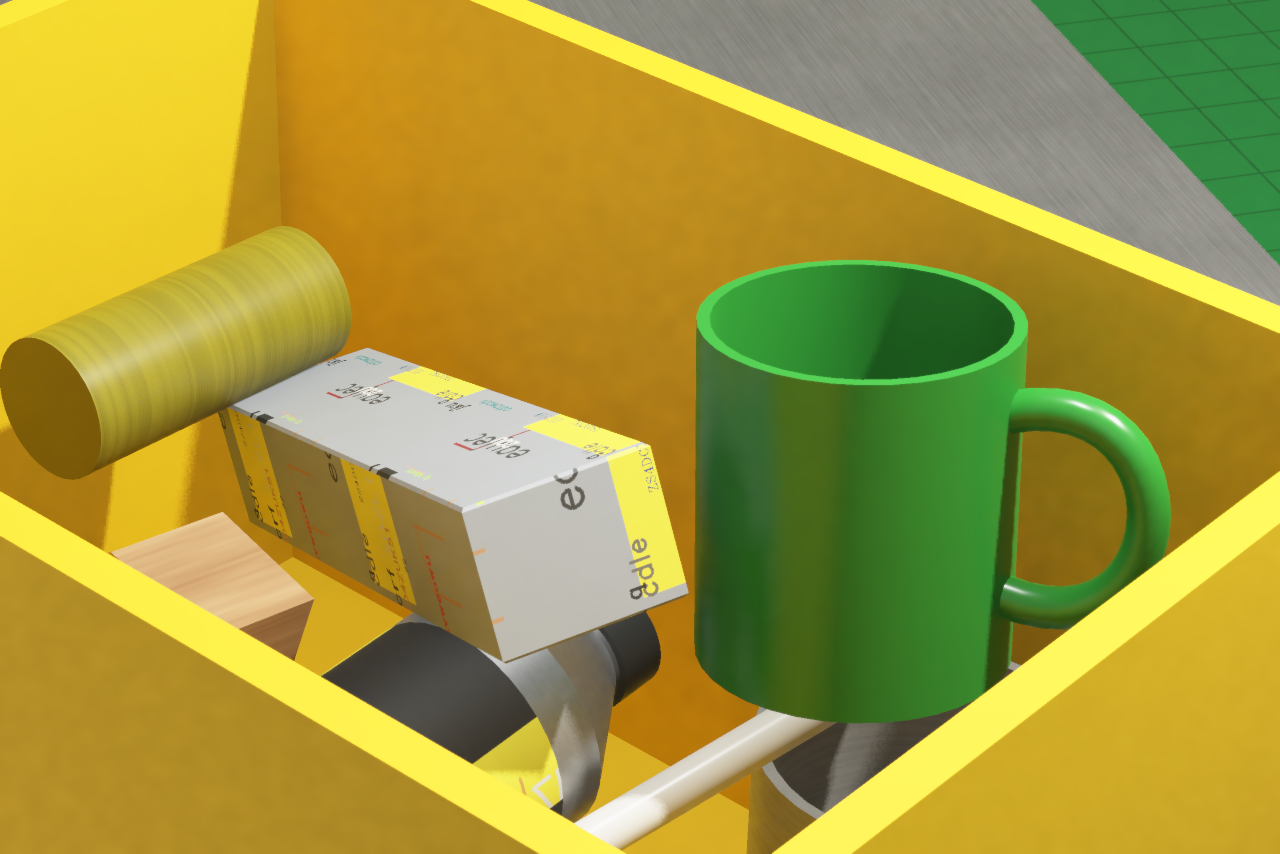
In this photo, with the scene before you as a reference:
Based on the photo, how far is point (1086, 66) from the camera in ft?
4.51

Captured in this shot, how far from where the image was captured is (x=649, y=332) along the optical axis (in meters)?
0.91

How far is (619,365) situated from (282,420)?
10.7 centimetres

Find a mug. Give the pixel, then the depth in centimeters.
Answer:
[881, 490], 74.4 centimeters

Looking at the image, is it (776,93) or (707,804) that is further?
(776,93)

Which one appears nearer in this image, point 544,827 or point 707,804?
point 544,827

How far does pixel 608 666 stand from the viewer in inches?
31.87

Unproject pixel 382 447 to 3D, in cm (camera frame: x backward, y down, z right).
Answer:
(-80.1, 0.5, -6.1)

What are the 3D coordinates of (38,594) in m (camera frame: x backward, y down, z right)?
(-0.685, 0.034, -0.122)

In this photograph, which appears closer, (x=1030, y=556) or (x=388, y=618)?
(x=1030, y=556)

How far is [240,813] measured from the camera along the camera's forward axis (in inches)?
26.25

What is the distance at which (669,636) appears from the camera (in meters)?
0.95

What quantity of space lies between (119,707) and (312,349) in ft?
0.77

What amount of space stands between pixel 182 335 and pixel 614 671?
0.487ft

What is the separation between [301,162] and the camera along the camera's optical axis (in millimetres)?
979

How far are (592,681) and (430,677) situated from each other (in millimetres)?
45

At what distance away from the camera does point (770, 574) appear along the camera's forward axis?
29.90 inches

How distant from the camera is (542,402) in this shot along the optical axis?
95.0 centimetres

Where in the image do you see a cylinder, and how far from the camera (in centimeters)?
(174, 351), 86.5 centimeters
